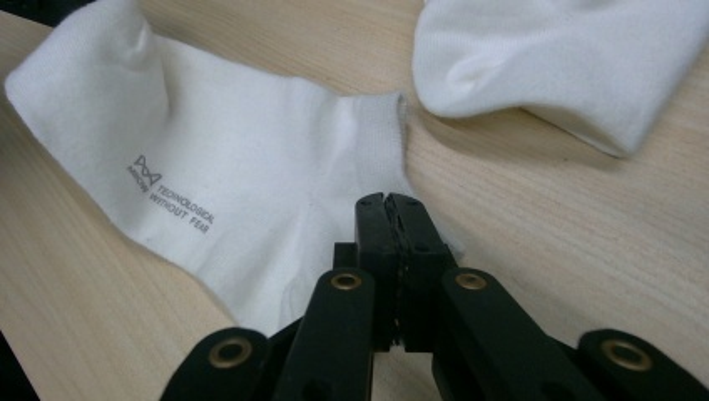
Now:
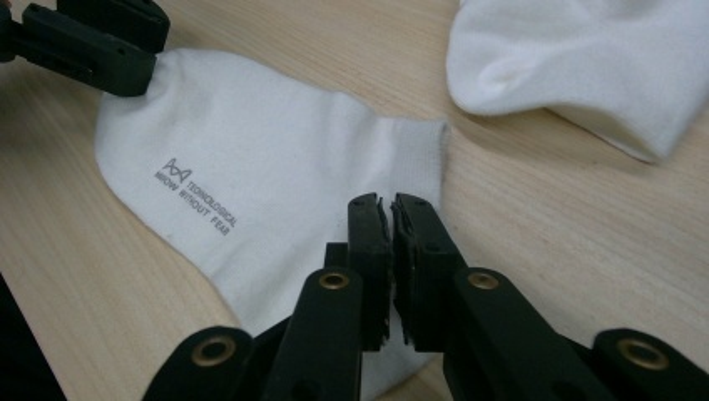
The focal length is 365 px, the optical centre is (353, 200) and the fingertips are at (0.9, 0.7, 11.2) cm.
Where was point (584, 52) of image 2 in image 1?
[550, 47]
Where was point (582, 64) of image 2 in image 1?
[548, 60]
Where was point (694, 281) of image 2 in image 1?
[664, 277]
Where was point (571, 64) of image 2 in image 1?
[536, 60]
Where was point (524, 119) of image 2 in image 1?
[493, 118]
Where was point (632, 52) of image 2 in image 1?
[598, 45]
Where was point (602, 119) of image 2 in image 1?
[570, 116]
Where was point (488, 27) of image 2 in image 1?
[452, 24]
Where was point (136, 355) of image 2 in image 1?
[114, 368]
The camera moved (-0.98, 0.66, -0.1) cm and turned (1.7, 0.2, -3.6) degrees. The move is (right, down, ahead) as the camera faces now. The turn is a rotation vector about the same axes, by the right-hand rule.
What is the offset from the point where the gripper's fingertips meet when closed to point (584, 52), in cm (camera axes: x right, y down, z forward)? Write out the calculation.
Same point in image 1: (550, 47)
Lens distortion: small
Without the rotation = (550, 47) rotated by (-1.7, -0.2, 3.6) degrees = (555, 72)
Shift in x = 555 - 584 = -29 px
Pixels from centre = 555 - 353 = 202 px
Depth = (focal length * move right - pixels from centre * move ahead) / shift = (365 * (-0.98) - 202 * (-0.1)) / (-29) = (-357.7 - (-20.2)) / (-29) = -337.5 / (-29) = 11.6 cm
Right of the camera = (x - centre x) * depth / focal length = (584 - 353) * 11.6 / 365 = 7.3 cm
Down from the camera = (y - centre y) * depth / focal length = (52 - 200) * 11.6 / 365 = -4.7 cm
Offset = (right, down, depth) - fingertips = (7.3, -4.7, 11.6) - (0.9, 0.7, 11.2) = (6.4, -5.4, 0.4) cm
Between the fingers? no
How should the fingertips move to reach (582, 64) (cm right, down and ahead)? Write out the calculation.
Same point in image 1: (548, 60)
Lens distortion: small
Without the rotation = (548, 60) rotated by (-1.7, -0.2, 3.6) degrees = (552, 85)
Shift in x = 552 - 582 = -30 px
Pixels from centre = 552 - 353 = 199 px
Depth = (focal length * move right - pixels from centre * move ahead) / shift = (365 * (-0.98) - 199 * (-0.1)) / (-30) = (-357.7 - (-19.9)) / (-30) = -337.8 / (-30) = 11.3 cm
Right of the camera = (x - centre x) * depth / focal length = (582 - 353) * 11.3 / 365 = 7.1 cm
Down from the camera = (y - centre y) * depth / focal length = (64 - 200) * 11.3 / 365 = -4.2 cm
Offset = (right, down, depth) - fingertips = (7.1, -4.2, 11.3) - (0.9, 0.7, 11.2) = (6.2, -4.9, 0.1) cm
Between the fingers? no
